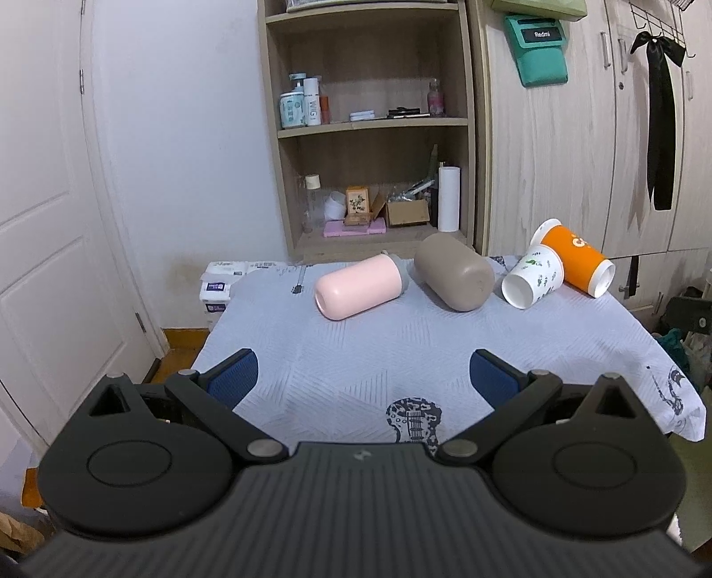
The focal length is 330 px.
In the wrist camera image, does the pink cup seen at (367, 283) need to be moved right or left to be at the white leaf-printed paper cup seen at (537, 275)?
right
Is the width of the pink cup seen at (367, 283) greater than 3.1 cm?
yes
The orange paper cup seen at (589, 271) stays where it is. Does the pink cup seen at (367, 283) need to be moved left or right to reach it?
right
